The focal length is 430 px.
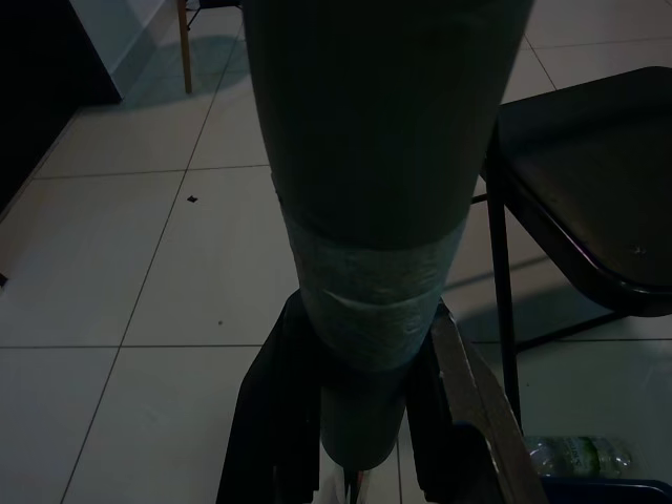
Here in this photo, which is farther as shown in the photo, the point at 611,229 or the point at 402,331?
the point at 611,229

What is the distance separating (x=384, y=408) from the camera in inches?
3.27

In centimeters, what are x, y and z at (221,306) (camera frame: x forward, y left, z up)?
(89.2, 24.8, -11.6)

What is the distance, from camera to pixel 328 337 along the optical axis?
0.224 feet

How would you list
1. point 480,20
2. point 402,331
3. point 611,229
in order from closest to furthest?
point 480,20
point 402,331
point 611,229

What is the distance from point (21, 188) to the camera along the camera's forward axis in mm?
1146

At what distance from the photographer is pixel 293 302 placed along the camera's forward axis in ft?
0.26

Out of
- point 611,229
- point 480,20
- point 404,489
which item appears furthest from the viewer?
point 404,489

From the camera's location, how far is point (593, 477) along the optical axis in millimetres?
639

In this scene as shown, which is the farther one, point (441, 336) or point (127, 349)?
point (127, 349)

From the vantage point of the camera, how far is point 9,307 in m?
0.92

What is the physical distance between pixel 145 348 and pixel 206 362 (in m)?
0.13

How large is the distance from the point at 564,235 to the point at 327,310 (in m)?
0.48

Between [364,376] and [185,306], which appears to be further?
[185,306]

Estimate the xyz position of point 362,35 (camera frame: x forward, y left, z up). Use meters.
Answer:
(0.044, -0.002, 0.022)

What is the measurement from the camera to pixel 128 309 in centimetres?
90.1

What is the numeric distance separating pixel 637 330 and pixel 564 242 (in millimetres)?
505

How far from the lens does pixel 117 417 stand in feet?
2.55

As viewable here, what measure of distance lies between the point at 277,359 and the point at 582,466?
77.0cm

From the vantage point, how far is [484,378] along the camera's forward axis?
69 millimetres

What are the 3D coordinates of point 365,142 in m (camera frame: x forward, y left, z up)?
(0.052, -0.003, 0.013)

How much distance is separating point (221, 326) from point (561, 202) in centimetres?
65.3

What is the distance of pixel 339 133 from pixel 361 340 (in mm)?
31
